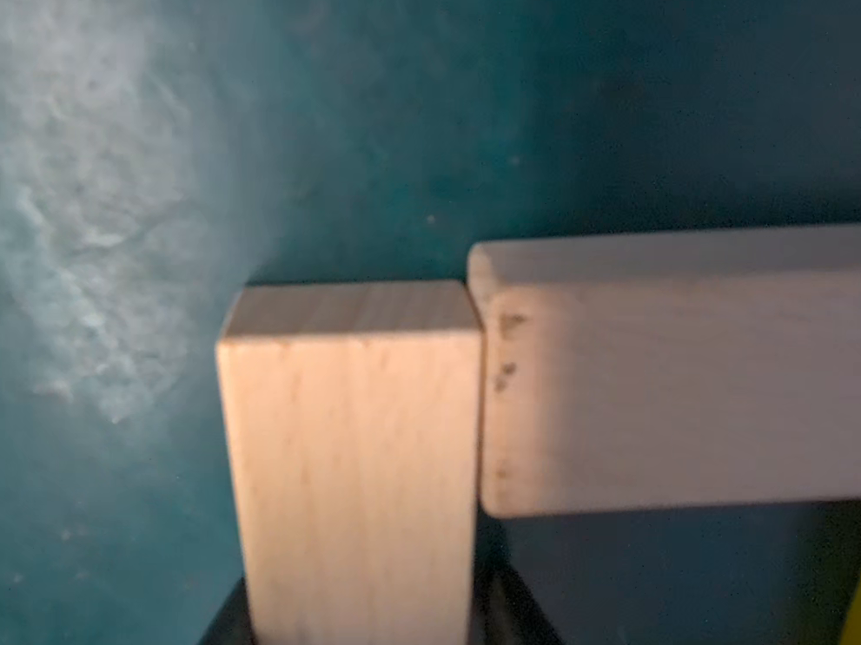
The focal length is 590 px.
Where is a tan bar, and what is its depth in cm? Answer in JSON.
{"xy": [354, 442], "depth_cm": 6.8}
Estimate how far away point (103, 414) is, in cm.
8.4
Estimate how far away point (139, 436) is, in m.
0.09
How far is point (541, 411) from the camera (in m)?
0.07
